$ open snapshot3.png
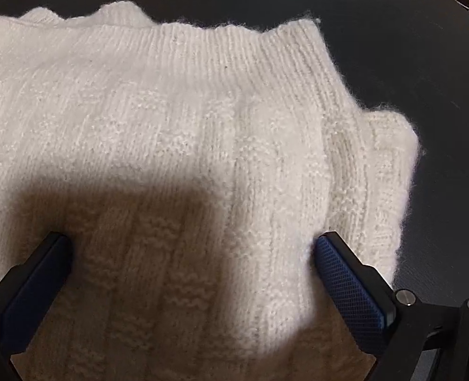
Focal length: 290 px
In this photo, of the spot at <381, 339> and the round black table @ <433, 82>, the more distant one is the round black table @ <433, 82>.
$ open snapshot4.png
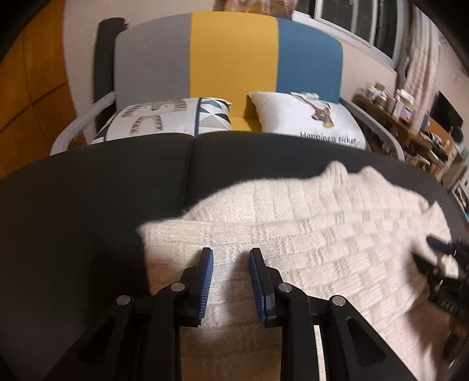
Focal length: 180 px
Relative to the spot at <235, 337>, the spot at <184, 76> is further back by 20.6 inches.
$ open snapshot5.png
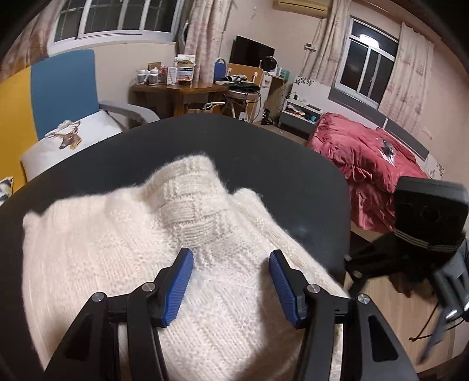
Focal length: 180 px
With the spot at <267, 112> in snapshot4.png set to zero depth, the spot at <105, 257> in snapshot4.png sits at -18.7 inches.
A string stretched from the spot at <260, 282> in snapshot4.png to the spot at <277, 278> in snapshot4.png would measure 0.4 inches.
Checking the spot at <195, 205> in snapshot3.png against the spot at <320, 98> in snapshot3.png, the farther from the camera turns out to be the spot at <320, 98> in snapshot3.png.
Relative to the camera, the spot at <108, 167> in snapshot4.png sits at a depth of 8.8 inches.
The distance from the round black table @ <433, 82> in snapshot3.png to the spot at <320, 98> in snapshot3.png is 6.3 inches.
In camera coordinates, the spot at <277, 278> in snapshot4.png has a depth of 3.5 inches.
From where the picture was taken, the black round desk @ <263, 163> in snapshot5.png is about 14.7 inches away.
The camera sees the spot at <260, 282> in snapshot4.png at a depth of 3.3 inches.
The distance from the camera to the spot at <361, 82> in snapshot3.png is 7.7 inches.
